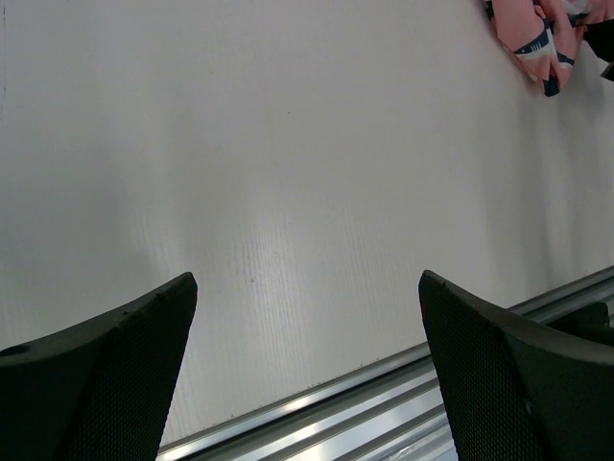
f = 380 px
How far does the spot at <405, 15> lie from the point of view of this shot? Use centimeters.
38.5
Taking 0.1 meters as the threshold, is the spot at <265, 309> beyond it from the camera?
yes
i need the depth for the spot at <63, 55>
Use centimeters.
24.3
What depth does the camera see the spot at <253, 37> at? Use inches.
12.0
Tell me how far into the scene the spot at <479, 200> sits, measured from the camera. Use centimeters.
42.6
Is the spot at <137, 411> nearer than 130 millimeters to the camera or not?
yes
